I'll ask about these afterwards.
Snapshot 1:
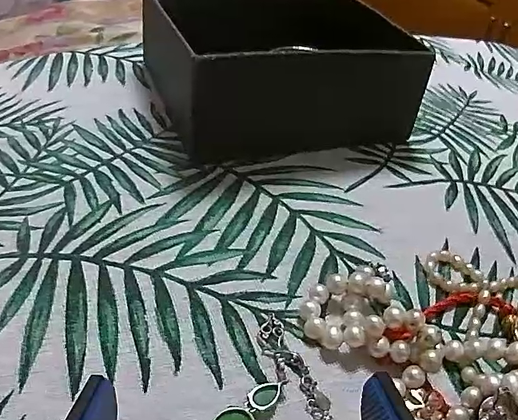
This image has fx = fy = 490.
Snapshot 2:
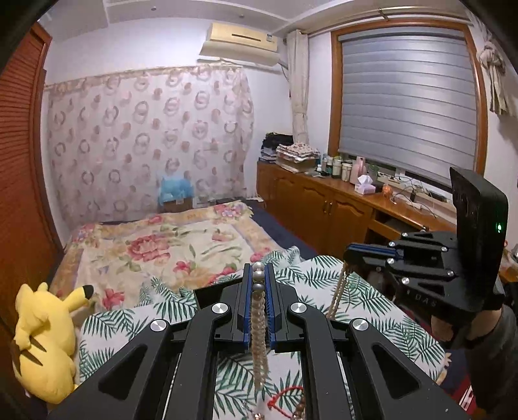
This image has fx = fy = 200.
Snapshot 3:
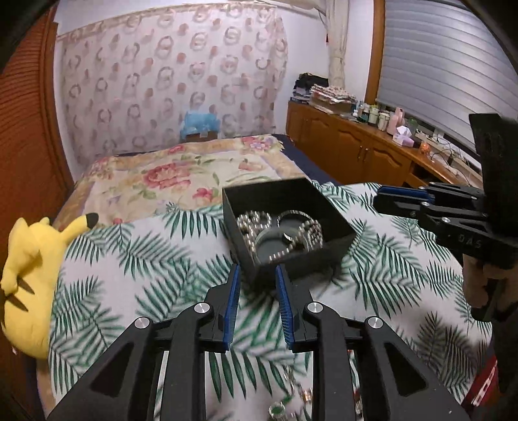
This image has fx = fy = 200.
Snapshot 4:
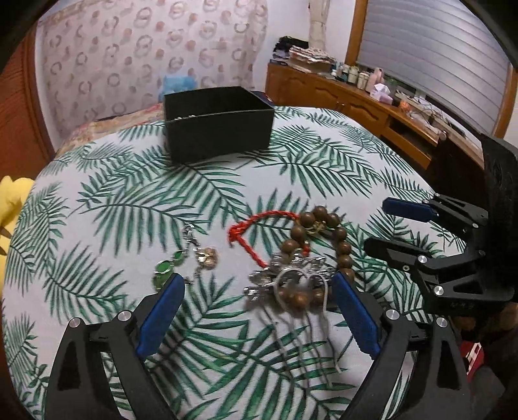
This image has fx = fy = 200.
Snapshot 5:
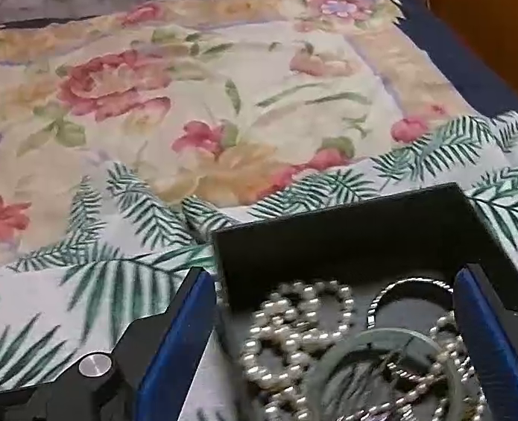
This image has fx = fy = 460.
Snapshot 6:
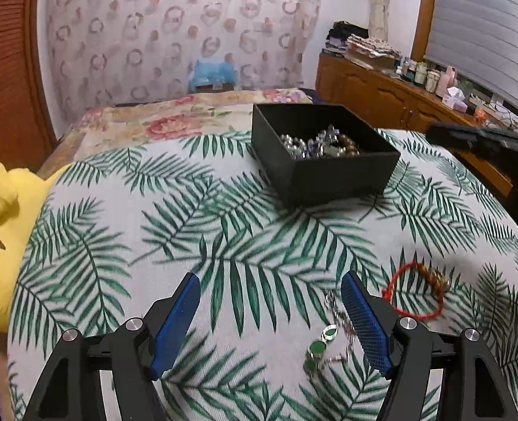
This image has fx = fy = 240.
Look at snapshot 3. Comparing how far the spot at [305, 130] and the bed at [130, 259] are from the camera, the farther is the spot at [305, 130].
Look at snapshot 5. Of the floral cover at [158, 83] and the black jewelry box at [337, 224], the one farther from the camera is the floral cover.
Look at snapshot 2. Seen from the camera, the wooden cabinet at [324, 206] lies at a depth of 1.58 metres.
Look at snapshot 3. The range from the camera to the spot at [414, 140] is 1.07 metres.
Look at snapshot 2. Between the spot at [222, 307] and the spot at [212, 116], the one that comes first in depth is the spot at [222, 307].
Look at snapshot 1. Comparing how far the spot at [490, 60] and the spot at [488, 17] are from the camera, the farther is the spot at [488, 17].
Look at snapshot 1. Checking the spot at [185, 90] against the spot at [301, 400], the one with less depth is the spot at [301, 400].
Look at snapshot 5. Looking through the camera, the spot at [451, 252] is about 0.23 metres away.
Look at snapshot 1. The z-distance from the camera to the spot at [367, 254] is 0.20 metres.
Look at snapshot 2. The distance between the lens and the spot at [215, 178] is 2.14 metres.
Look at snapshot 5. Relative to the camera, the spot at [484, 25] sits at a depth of 1.51 metres.
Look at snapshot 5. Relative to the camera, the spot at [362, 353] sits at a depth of 0.22 metres.
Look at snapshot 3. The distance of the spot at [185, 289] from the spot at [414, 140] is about 1.67 metres.
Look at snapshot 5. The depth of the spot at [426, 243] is 0.24 metres.
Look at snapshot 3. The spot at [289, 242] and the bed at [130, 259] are 0.22 metres apart.
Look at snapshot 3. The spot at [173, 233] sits 0.27 metres from the camera.
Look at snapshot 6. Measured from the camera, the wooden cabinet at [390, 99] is 1.31 metres away.
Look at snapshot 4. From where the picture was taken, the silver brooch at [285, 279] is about 0.12 metres away.
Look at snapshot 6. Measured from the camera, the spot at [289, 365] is 0.13 metres away.
